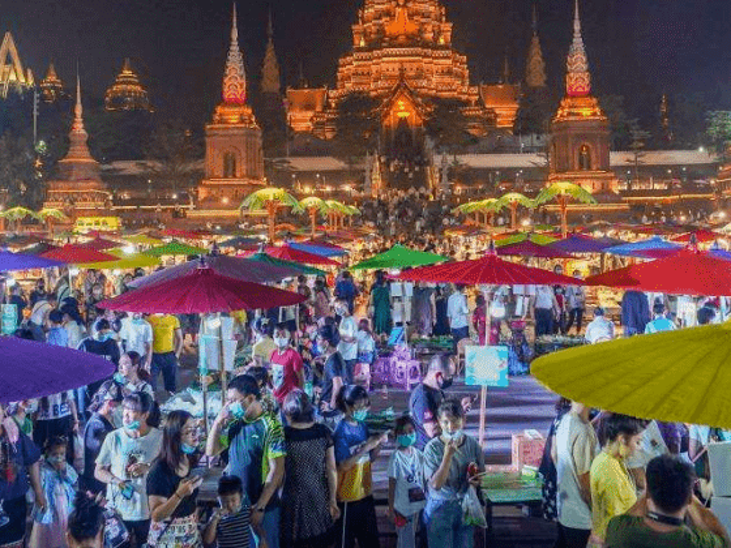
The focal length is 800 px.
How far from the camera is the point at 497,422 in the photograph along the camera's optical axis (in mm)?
11906

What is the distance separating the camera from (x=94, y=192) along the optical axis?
5042 centimetres

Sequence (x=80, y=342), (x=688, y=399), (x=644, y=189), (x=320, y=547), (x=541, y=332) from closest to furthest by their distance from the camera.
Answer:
(x=688, y=399) < (x=320, y=547) < (x=80, y=342) < (x=541, y=332) < (x=644, y=189)

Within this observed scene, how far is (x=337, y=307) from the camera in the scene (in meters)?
14.1

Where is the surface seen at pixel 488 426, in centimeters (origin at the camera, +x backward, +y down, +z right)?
(-1170, 222, 182)

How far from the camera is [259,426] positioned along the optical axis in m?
5.87

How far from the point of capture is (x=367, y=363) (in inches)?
500

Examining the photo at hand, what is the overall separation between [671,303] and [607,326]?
27.2ft

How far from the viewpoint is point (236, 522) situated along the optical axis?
5465 mm

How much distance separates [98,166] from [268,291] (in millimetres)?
50325

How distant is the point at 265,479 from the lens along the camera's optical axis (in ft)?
19.1

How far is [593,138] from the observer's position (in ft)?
159

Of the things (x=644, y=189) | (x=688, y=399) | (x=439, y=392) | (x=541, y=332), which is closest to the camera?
(x=688, y=399)

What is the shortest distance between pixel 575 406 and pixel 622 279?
12.2 feet

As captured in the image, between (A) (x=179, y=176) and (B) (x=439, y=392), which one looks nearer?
(B) (x=439, y=392)

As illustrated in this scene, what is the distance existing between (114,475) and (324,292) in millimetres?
11427

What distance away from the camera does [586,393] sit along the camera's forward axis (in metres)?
3.23

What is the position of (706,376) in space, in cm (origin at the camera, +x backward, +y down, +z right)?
(-312, 41, 136)

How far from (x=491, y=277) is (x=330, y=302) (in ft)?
28.8

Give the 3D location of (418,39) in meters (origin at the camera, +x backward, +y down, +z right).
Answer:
(-67.82, -20.18, 4.60)

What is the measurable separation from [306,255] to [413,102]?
4036cm

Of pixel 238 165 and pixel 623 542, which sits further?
pixel 238 165

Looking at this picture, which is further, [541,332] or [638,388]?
[541,332]
